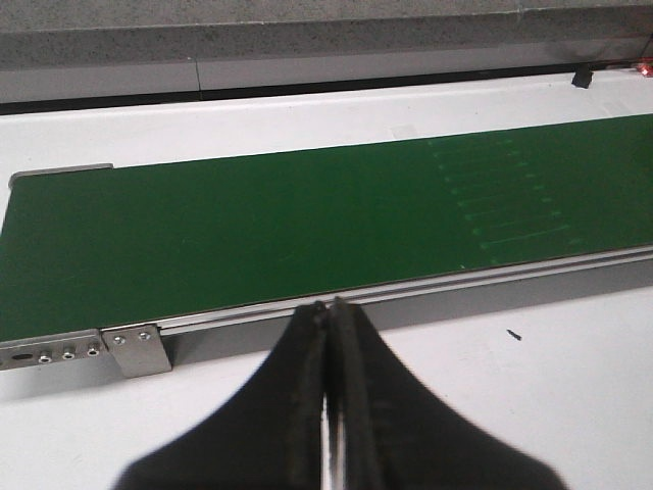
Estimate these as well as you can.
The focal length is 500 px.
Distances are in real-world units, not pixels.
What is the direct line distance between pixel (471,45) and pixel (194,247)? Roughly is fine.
The Euclidean distance from pixel (471,45) to pixel (194,247) measures 17 inches.

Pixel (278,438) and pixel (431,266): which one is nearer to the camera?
Comparing pixel (278,438) and pixel (431,266), the smaller distance from the camera belongs to pixel (278,438).

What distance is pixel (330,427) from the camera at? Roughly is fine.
The range from the camera to pixel (330,427) is 4 inches.

